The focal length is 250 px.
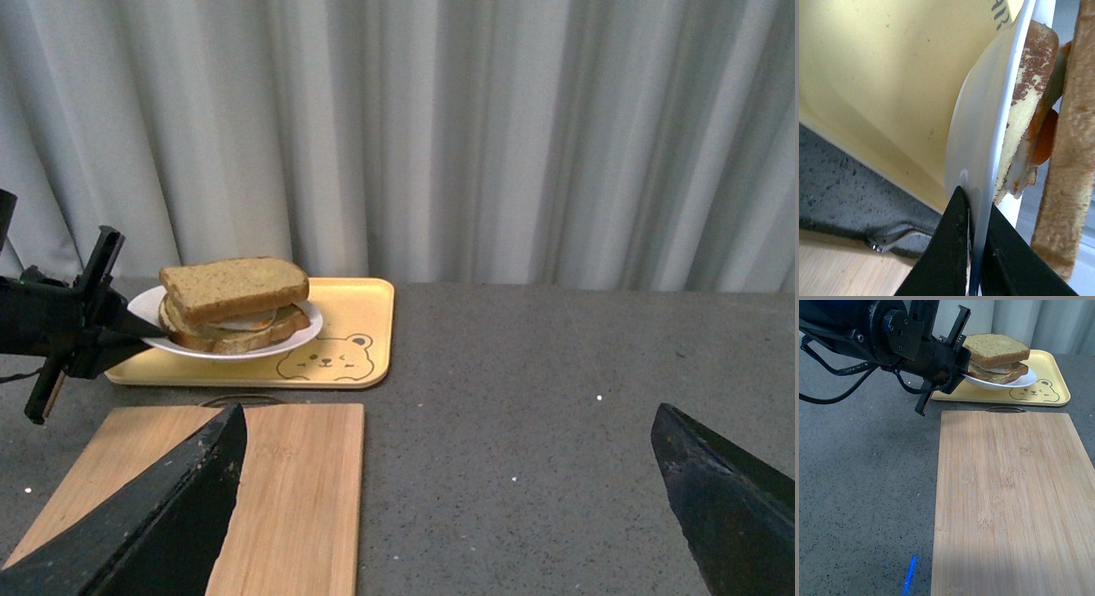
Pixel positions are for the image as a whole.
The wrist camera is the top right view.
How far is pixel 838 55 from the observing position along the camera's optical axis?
0.10m

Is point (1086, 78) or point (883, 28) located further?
point (883, 28)

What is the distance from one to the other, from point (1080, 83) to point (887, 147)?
3.76 inches

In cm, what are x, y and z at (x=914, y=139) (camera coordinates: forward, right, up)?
(15.1, -2.0, 0.5)

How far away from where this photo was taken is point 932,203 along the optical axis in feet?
0.58

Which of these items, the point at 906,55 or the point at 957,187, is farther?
the point at 906,55

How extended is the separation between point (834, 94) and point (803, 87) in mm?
14

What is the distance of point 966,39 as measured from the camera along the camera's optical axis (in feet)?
0.57

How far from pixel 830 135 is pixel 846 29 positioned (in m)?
0.04

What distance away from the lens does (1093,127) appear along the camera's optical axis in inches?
3.70

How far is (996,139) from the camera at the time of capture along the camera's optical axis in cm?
6.9

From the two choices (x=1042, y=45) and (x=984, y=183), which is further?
(x=1042, y=45)

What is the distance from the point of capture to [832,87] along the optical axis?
0.330 ft

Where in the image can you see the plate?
(975,155)

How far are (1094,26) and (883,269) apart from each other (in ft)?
0.53

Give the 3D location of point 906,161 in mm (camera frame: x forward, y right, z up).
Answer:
(149, -25, -8)

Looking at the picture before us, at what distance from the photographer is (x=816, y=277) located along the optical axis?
0.11 m

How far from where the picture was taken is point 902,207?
159mm
